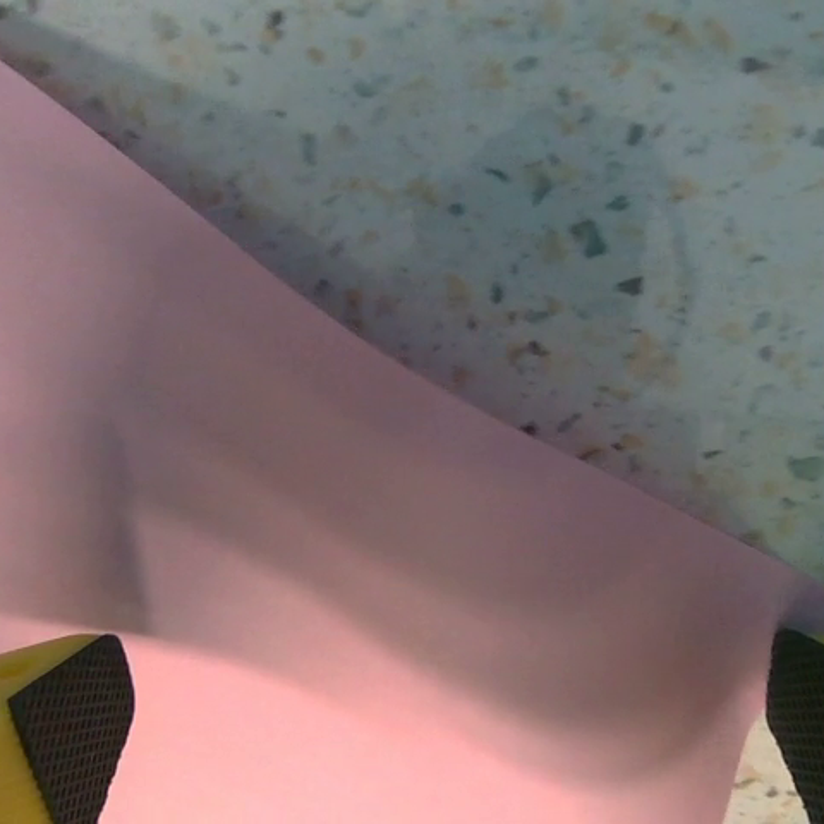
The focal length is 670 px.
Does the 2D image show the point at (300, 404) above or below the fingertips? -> above
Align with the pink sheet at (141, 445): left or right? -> left
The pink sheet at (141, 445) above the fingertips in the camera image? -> yes
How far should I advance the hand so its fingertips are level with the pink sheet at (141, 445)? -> approximately 15 mm
